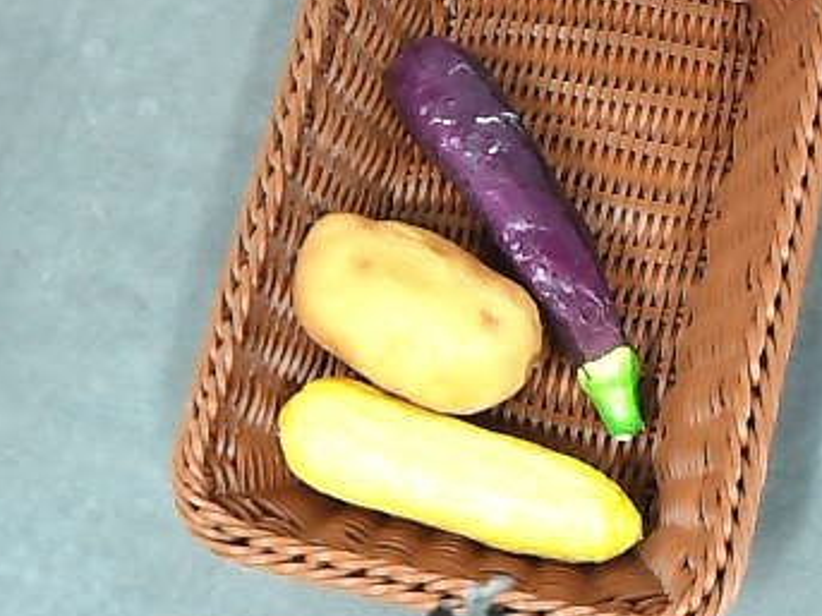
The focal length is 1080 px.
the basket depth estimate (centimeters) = 35.4
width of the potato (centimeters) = 5.4
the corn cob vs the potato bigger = corn cob
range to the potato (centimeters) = 35.8
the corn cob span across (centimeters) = 3.8
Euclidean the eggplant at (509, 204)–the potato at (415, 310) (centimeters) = 5.5
